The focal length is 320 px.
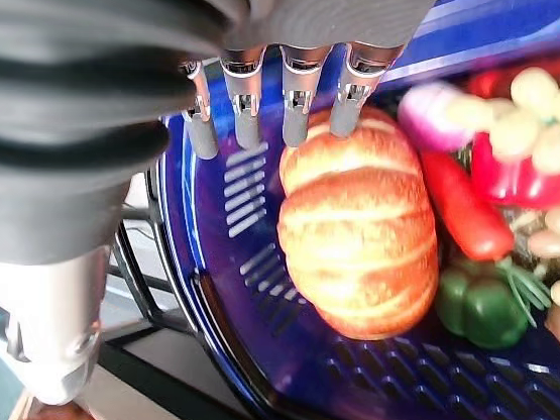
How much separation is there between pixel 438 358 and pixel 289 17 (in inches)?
14.03

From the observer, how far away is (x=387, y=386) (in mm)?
320

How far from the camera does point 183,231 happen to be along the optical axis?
0.959 feet

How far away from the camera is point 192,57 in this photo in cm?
6.0

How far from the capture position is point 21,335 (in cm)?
6.2

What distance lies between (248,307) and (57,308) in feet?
0.965

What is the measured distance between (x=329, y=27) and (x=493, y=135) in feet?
0.743

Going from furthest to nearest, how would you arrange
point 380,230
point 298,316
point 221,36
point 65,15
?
1. point 298,316
2. point 380,230
3. point 221,36
4. point 65,15

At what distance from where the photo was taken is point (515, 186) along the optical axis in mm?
255

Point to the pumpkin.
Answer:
[362,233]

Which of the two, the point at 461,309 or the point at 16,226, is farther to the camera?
the point at 461,309

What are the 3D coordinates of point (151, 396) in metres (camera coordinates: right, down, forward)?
(-0.139, 0.202, 0.339)

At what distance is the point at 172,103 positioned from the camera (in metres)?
0.060

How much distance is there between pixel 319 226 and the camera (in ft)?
0.871

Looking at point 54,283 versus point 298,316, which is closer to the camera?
point 54,283

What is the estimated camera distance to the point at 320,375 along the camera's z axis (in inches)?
13.49

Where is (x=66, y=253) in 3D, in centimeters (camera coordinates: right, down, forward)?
(-4.1, 0.8, 5.9)

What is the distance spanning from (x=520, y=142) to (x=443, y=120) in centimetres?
5.6
